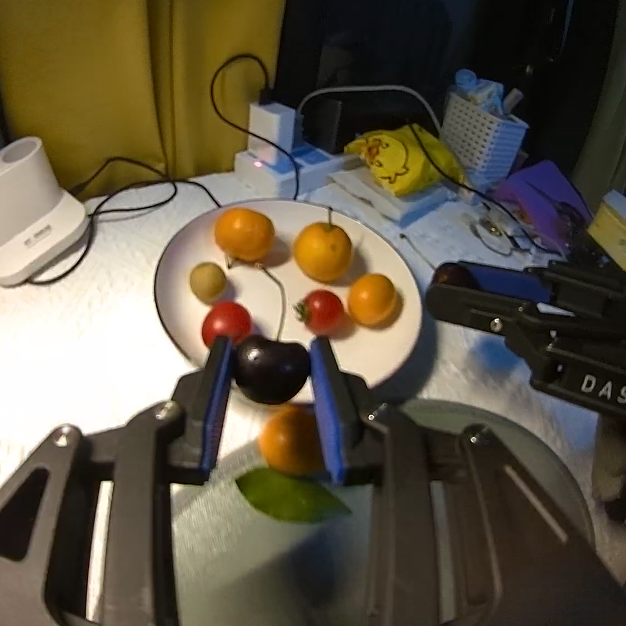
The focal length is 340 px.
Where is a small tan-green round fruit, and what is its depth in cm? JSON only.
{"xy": [208, 281], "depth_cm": 21.4}
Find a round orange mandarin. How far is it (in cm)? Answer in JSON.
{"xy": [243, 233], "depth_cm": 23.2}
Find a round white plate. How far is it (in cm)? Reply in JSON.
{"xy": [411, 286], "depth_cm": 22.5}
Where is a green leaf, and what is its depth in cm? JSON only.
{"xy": [291, 498], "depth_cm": 13.9}
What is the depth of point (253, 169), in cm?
34.2
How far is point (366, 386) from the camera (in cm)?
9.2
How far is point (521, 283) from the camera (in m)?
0.14
